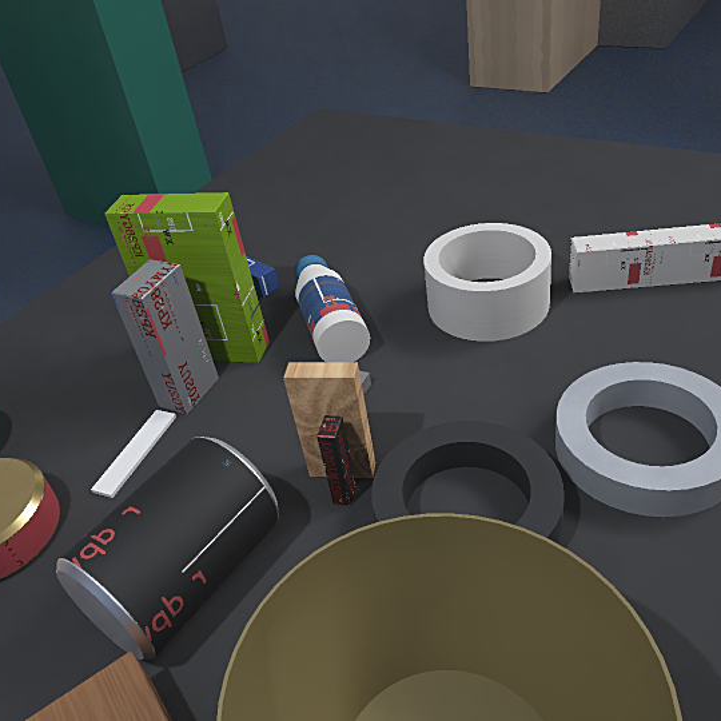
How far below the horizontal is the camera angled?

39°

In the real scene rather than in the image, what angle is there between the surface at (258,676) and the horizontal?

73°

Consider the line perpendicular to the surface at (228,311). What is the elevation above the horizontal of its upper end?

0°

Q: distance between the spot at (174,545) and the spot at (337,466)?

111mm

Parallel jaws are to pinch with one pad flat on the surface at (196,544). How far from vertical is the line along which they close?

55°

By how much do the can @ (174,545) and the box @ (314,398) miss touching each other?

46mm

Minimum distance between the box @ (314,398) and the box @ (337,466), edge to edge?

4mm

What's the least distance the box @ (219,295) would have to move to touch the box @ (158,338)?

15mm

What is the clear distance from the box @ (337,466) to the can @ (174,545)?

36mm

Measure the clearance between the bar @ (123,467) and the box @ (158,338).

4mm

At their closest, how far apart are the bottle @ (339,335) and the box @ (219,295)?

32mm

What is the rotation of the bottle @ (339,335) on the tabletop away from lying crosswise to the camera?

74°

